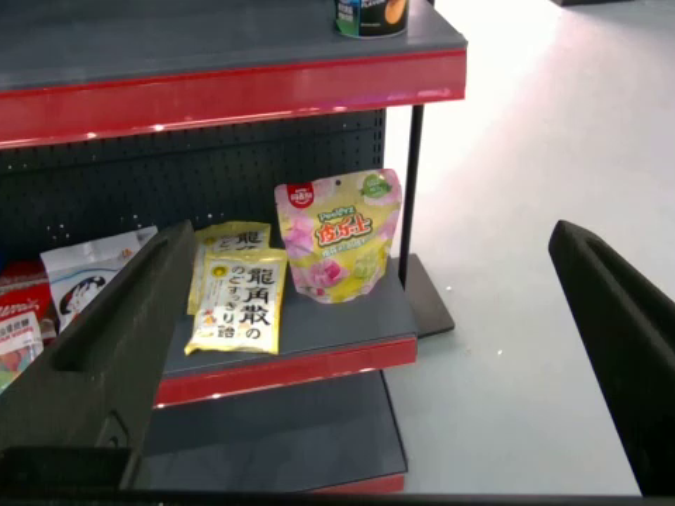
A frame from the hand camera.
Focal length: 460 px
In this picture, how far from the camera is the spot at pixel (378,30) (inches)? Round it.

15 in

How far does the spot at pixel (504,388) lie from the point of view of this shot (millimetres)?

1212 mm

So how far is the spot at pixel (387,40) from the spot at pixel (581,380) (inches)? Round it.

46 in

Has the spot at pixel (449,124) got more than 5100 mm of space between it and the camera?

nope

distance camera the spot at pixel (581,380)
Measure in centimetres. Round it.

123 cm

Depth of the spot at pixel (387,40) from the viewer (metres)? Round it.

0.38 m

